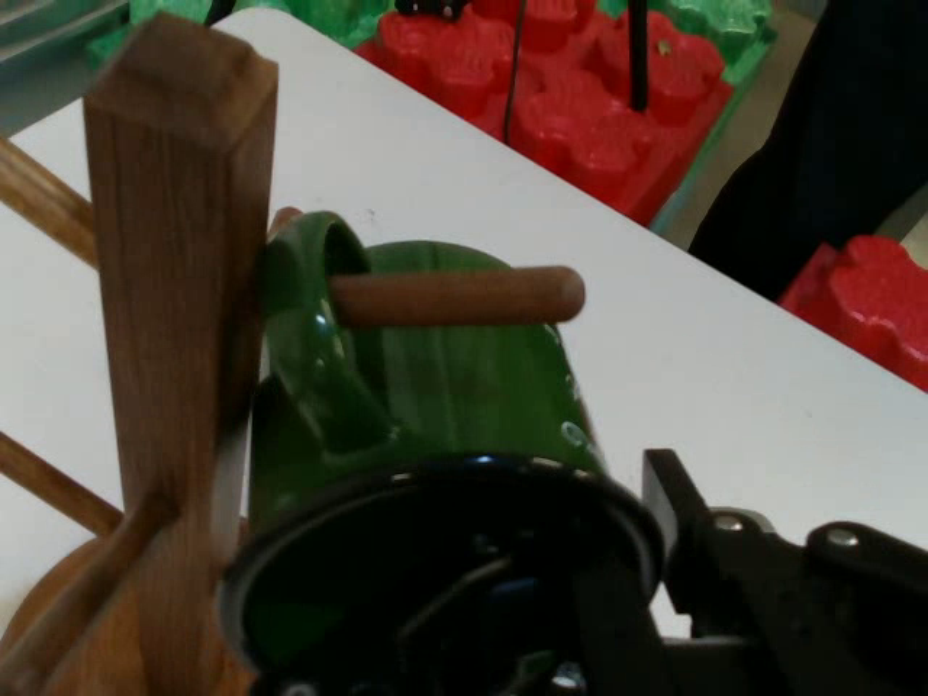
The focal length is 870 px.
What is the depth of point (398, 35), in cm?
86.9
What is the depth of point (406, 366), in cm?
15.0
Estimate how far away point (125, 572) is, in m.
0.185
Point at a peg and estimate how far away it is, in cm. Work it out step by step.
Position in the image: (458, 296)
Edges: (334, 300), (585, 294)
Size in the image = sqrt((585 - 334)^2 + (300 - 294)^2) = 251 px
Real size: about 4.2 cm
Depth = focal length * real size / size in the image = 870 * 4.2 / 251 = 14.6 cm
